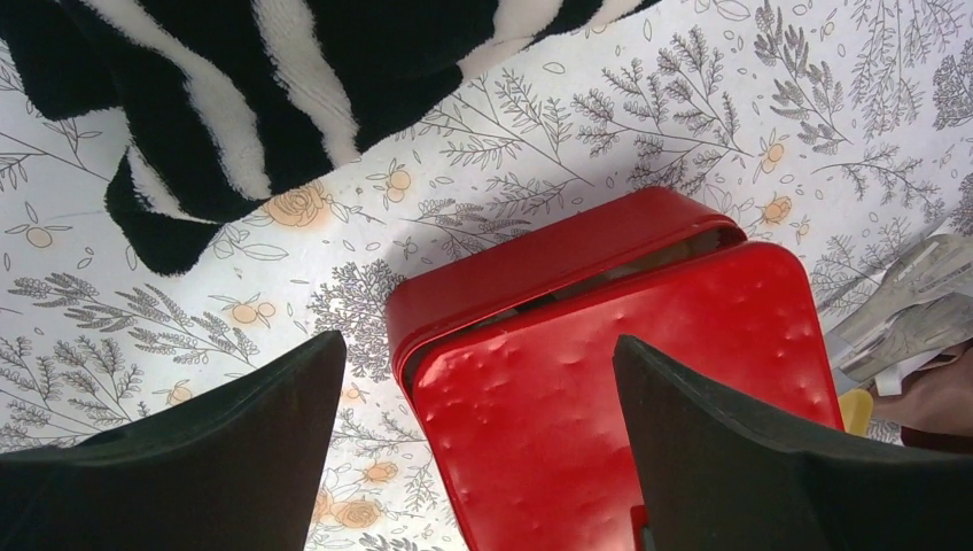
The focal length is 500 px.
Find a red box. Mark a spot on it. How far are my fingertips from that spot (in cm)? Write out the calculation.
Where the fingertips would meet: at (481, 343), depth ≈ 14.9 cm
Red box: at (505, 379), depth ≈ 21.7 cm
Forward = object depth - fingertip depth = 21.7 - 14.9 = 6.8 cm
Right of the fingertips ≈ 0.9 cm
Down from the fingertips ≈ 2.4 cm
Straight-line distance = √(forward² + right² + down²) = √(6.8² + 0.9² + 2.4²) = 7.3 cm
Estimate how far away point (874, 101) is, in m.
0.293
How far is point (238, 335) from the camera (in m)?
0.258
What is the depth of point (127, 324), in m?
0.241
